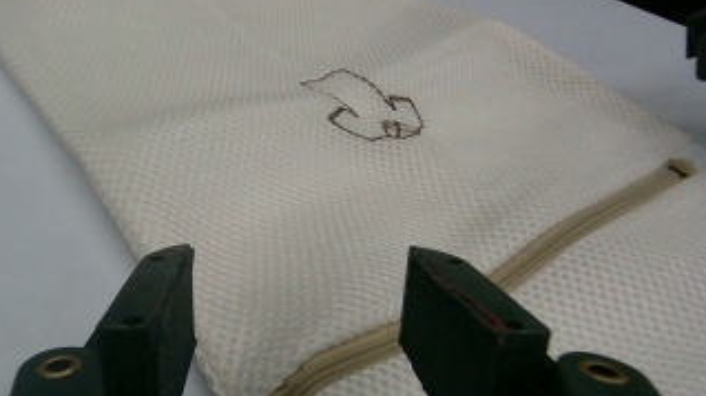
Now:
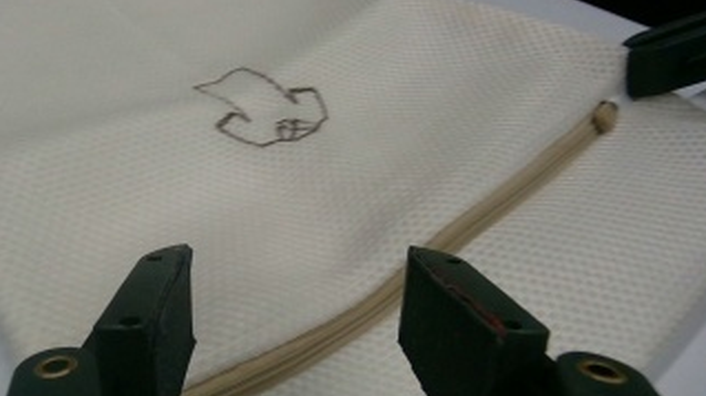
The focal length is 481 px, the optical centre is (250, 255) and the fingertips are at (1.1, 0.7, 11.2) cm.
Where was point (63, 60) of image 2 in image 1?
[178, 52]
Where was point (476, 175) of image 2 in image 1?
[570, 192]
